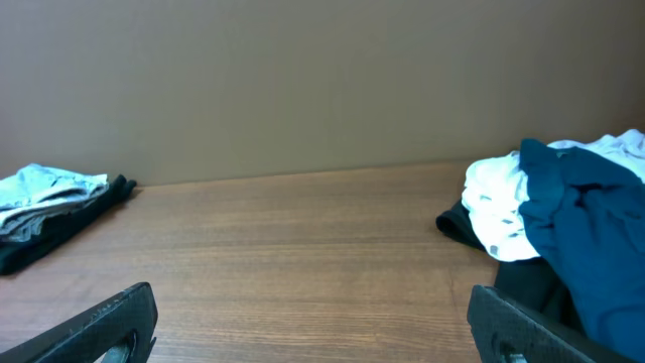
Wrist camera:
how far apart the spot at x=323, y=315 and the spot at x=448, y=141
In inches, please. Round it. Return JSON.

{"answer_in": 16}

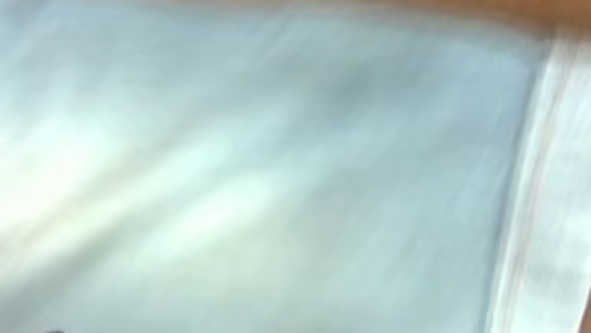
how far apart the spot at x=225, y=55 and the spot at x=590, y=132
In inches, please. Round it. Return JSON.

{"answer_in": 6}

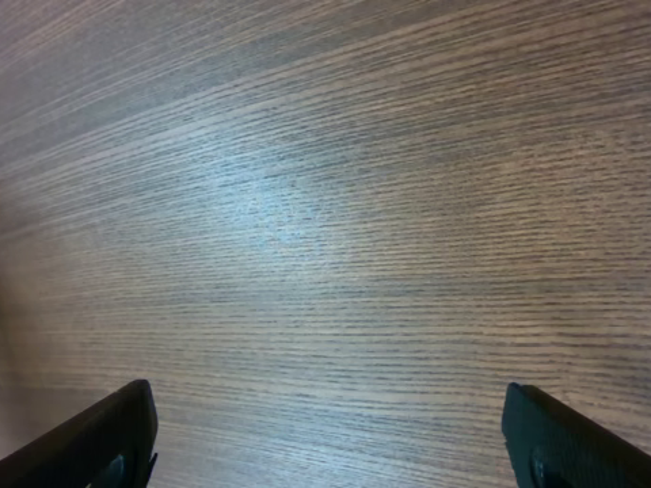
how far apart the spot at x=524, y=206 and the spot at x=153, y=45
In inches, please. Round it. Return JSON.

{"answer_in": 7}

